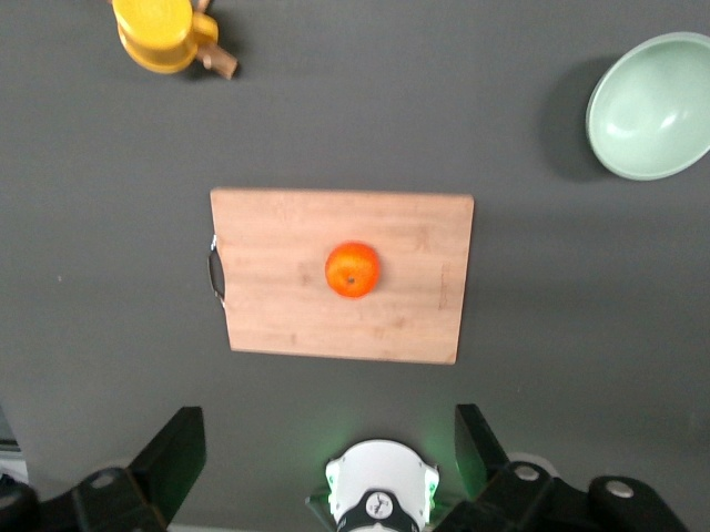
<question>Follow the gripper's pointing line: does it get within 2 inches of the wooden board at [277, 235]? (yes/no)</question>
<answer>No.</answer>
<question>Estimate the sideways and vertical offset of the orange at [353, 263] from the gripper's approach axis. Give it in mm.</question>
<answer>You'd move 4 millimetres right and 41 millimetres up.</answer>
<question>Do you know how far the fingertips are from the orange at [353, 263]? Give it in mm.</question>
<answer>Estimated at 350 millimetres.</answer>
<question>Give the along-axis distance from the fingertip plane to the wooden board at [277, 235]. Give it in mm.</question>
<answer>402 millimetres or so.</answer>
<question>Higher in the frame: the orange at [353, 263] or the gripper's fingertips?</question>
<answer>The orange at [353, 263] is higher in the frame.</answer>
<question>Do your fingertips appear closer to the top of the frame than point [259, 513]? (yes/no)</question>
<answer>Yes.</answer>
